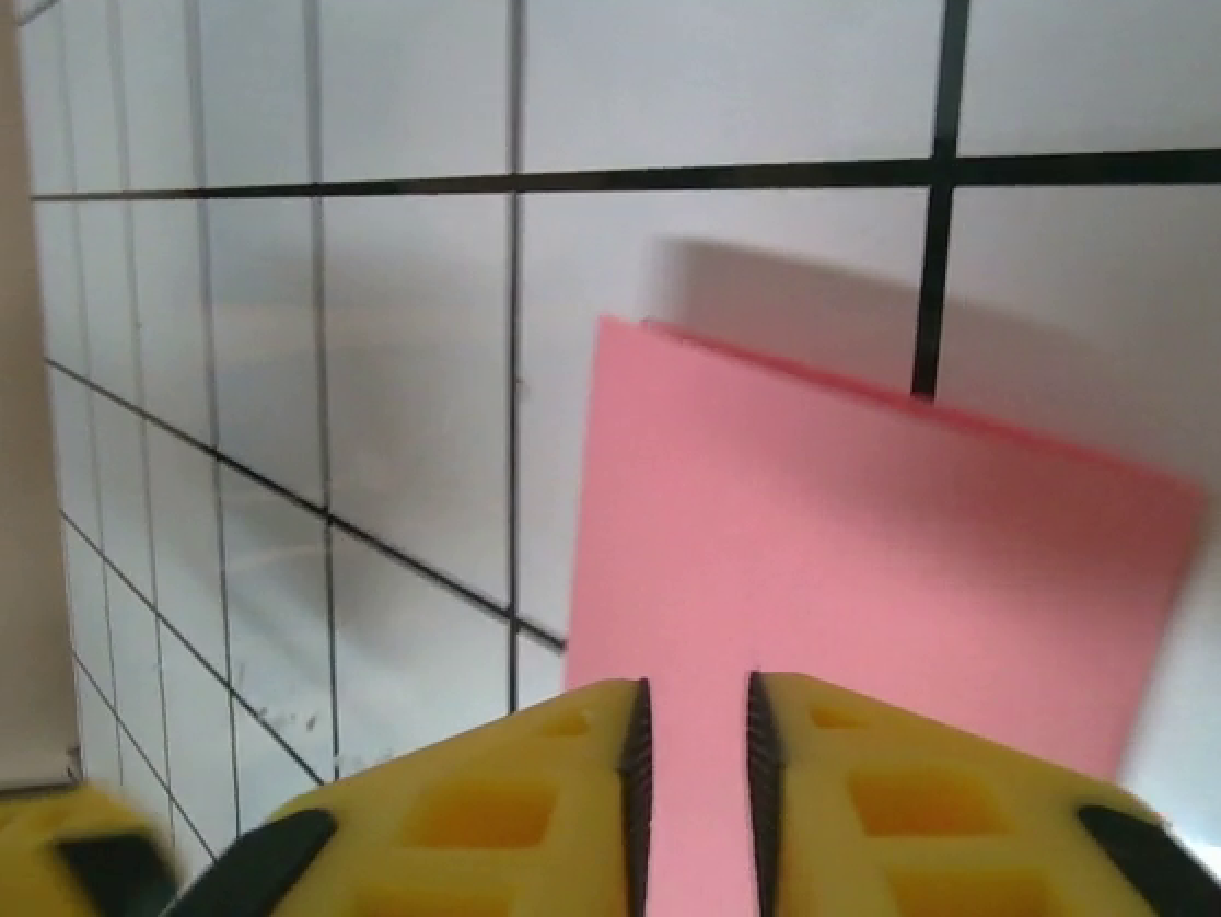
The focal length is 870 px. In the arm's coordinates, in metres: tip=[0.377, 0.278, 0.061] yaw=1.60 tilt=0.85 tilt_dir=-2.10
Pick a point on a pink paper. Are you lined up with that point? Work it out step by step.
Pink paper: pixel (972, 572)
Going straight down, the gripper lands at: (924, 616)
Offset right in the picture ≈ 0.007 m
Offset up in the picture ≈ 0.008 m
Picture right, in the arm's axes = (cos(yaw), sin(yaw)) = (cos(1.60), sin(1.60)) = (-0.029, 1.000)
Picture up, in the arm's axes = (-sin(yaw), cos(yaw)) = (-1.000, -0.029)
Move = offset right × picture right + offset up × picture up = 0.007 × (-0.029, 1.000) + 0.008 × (-1.000, -0.029) = (-0.008, 0.007) m
New position = tip + move = (0.377, 0.278) + (-0.008, 0.007) = (0.369, 0.285) m
Length of the move = √((-0.008)² + 0.007²) = 0.011 m
Lined up (within 0.02 m)? 0.011 < 0.02, so yes
